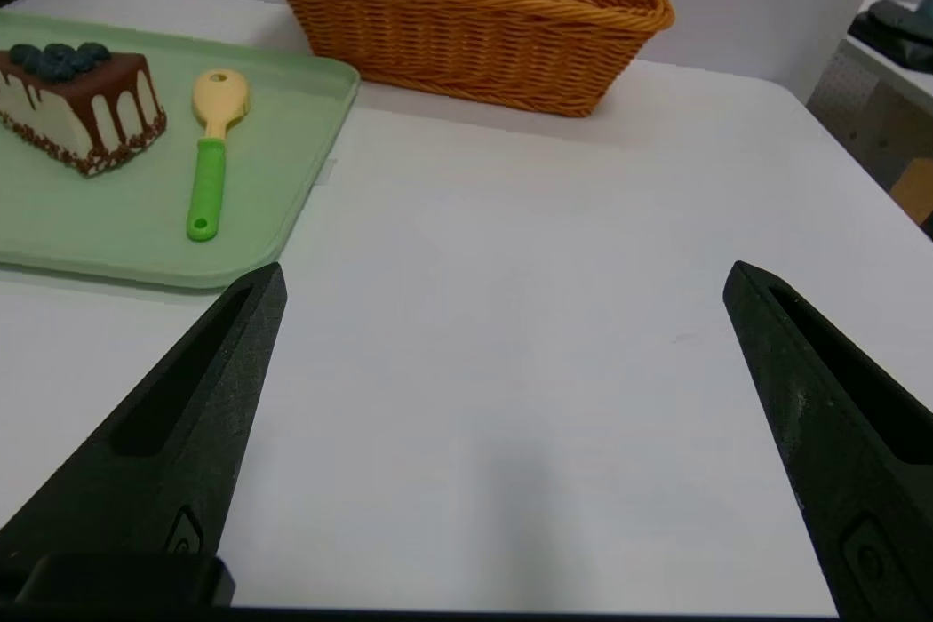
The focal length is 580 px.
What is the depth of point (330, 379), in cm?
22.9
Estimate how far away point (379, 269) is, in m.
0.281
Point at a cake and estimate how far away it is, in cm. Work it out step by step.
Position in the image: (67, 94)
Edge pixels: (66, 44), (69, 164)
Span in pixels = √((69 - 66)² + (164 - 44)²) = 120 px
Real span ≈ 6.3 cm
Distance from the camera = focal length × real span / span in pixels = 580 × 6.3 / 120 = 30.4 cm
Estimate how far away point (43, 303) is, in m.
0.239
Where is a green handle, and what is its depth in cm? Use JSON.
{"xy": [205, 203], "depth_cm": 28.7}
